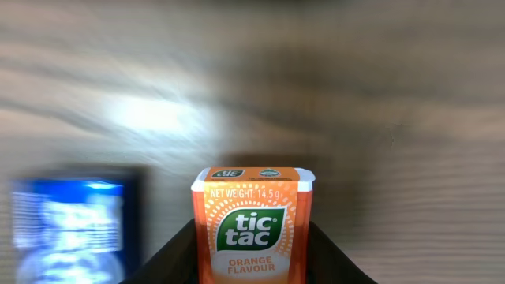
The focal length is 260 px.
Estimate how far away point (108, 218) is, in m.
0.10
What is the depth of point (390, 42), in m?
0.12
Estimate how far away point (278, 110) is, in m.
0.12
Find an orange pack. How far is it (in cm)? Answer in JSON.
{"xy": [251, 200], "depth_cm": 7.7}
